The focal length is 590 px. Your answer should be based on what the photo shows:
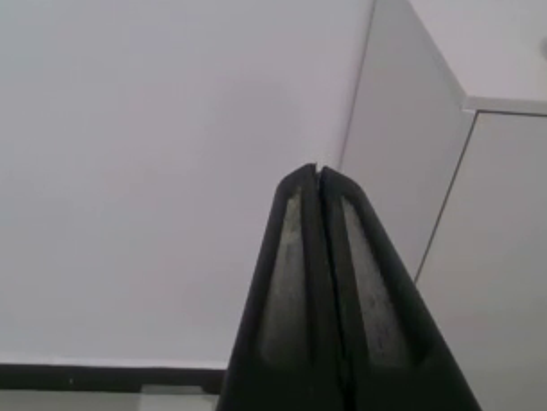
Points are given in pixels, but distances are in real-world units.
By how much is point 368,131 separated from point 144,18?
27.2 cm

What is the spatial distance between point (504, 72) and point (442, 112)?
4.8 cm

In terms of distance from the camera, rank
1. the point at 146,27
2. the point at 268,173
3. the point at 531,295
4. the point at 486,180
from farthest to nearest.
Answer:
the point at 268,173 > the point at 146,27 > the point at 531,295 > the point at 486,180

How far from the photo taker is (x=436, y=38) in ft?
1.441

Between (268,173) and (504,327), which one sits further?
(268,173)

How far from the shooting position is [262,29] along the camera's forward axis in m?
0.650

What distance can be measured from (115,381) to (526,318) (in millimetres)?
764

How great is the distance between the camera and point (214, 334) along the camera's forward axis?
3.253 feet

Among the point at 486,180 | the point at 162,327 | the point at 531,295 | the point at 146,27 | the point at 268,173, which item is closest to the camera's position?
the point at 486,180

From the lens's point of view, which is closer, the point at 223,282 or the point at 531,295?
the point at 531,295

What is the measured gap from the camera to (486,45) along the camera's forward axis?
43.3 cm

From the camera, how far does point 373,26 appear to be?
0.623 m

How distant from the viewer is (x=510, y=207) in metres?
0.425

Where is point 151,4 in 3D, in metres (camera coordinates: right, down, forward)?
(-0.131, -0.215, 0.627)

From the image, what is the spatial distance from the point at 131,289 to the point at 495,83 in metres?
0.674

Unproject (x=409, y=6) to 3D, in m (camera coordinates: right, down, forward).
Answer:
(0.116, -0.170, 0.502)

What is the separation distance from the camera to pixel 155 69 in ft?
2.210

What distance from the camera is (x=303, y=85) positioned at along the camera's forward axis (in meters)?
0.695

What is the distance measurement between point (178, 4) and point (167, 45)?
49mm

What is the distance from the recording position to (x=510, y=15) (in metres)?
0.491

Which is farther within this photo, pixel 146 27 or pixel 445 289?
pixel 146 27

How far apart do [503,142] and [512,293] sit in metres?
0.164

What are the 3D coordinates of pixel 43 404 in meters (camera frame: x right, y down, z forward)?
(-0.413, 0.357, 1.039)
